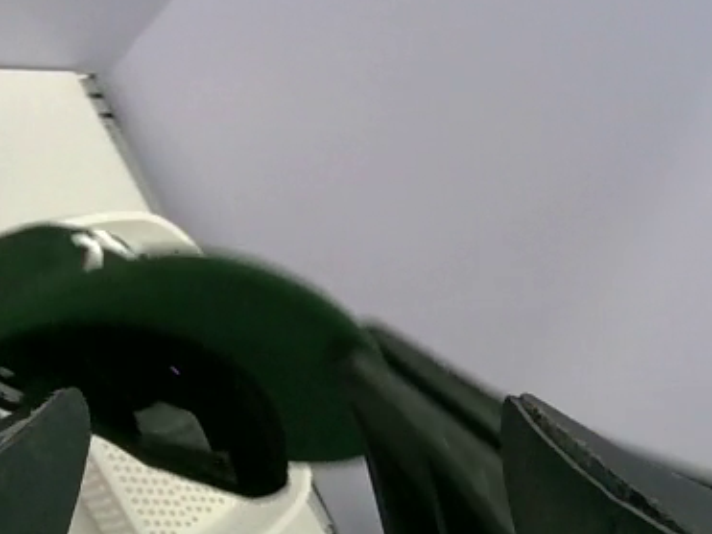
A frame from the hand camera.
Distance from the fingertips to the dark green hat: 0.065 metres.
